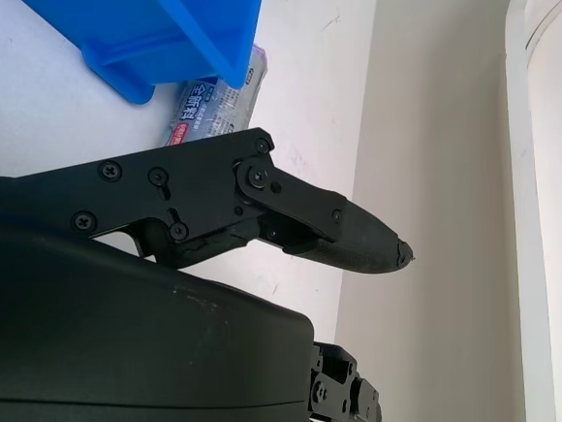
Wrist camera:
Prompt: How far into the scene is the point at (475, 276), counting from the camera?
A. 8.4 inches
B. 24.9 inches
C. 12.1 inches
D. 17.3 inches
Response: B

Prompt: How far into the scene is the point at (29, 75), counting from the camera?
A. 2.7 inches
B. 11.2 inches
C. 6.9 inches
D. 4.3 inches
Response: C

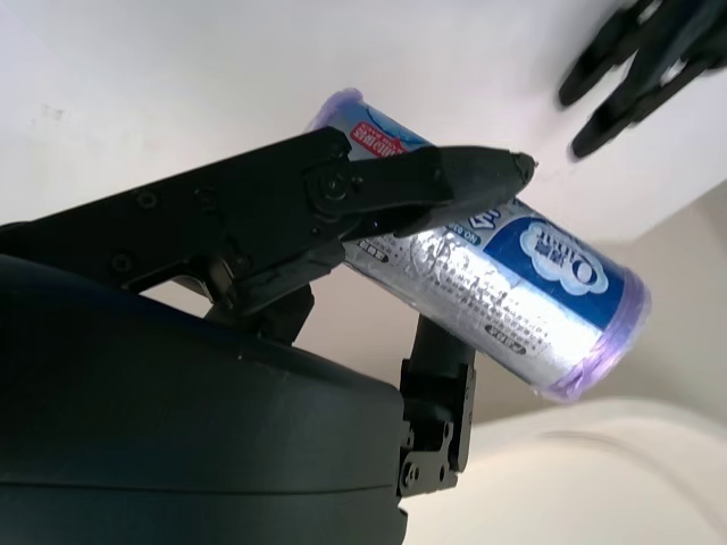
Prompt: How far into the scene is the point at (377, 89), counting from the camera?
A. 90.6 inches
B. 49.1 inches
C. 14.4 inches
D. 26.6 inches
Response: C

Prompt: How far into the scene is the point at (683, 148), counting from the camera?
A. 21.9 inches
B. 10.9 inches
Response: A

